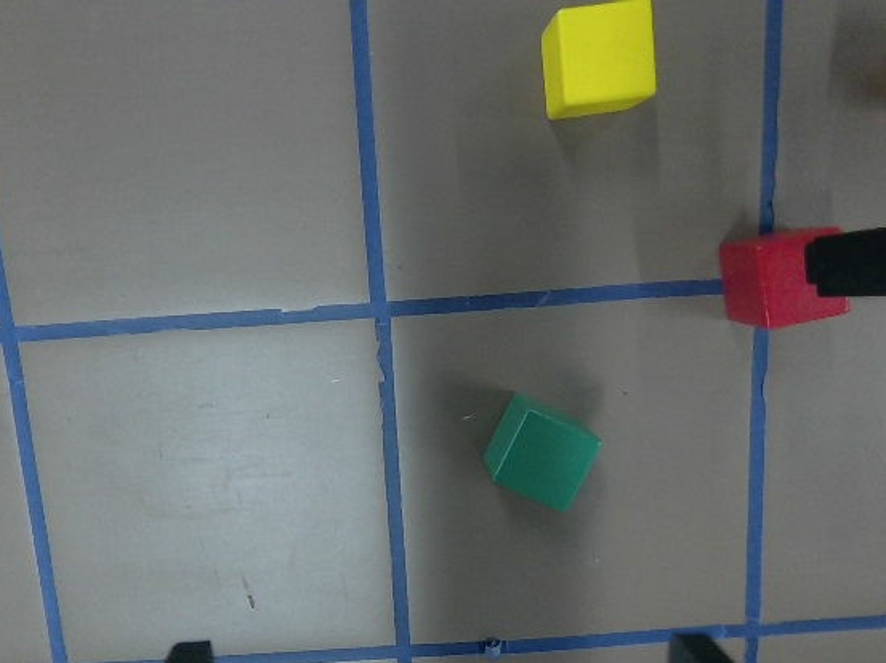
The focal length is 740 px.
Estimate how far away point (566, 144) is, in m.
0.449
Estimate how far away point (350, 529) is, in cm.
49.8
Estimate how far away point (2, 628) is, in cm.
51.5
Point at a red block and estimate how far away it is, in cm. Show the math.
Location: (766, 289)
Edge pixels: (778, 233), (789, 324)
Size in the image = sqrt((789 - 778)^2 + (324 - 233)^2) = 92 px
Physical size: about 5.1 cm
Distance from the camera = focal length * physical size / size in the image = 740 * 5.1 / 92 = 41.0 cm
